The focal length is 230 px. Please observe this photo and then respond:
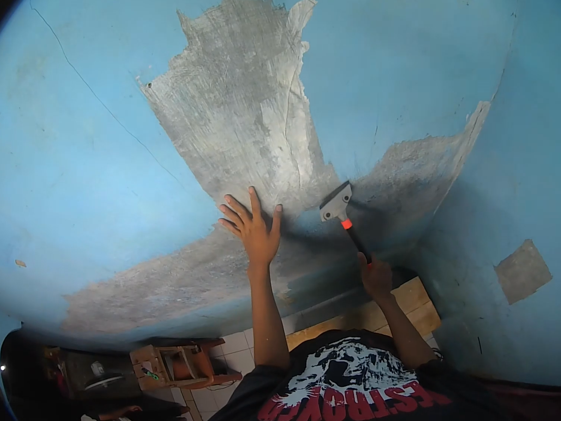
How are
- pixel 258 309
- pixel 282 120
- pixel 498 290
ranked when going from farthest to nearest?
pixel 498 290, pixel 258 309, pixel 282 120

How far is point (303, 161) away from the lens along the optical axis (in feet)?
1.438

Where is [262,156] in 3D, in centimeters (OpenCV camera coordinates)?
(-3.2, -9.5, 39.6)

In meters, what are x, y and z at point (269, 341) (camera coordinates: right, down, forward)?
(-0.027, 0.267, 0.416)

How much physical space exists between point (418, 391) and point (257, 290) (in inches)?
14.38

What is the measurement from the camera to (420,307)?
1270 millimetres

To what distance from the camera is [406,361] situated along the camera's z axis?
0.364m

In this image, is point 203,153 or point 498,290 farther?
point 498,290

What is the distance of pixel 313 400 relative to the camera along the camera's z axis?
23.2 centimetres

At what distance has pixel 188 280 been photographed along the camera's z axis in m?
0.708

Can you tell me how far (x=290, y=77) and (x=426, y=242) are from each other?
4.269 ft

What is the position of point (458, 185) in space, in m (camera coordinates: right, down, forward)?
(0.743, -0.111, 0.751)

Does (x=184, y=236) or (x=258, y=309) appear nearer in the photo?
(x=258, y=309)

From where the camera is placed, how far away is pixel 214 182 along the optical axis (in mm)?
408

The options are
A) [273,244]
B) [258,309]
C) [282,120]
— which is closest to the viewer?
[282,120]

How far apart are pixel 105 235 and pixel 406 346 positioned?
707 millimetres

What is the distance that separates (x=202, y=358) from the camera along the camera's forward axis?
5.003 ft

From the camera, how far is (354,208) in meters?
0.667

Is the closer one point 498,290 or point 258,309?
point 258,309

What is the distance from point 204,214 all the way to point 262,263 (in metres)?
0.160

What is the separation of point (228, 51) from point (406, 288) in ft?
5.436

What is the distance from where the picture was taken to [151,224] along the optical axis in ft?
1.414

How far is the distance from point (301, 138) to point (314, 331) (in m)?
1.381
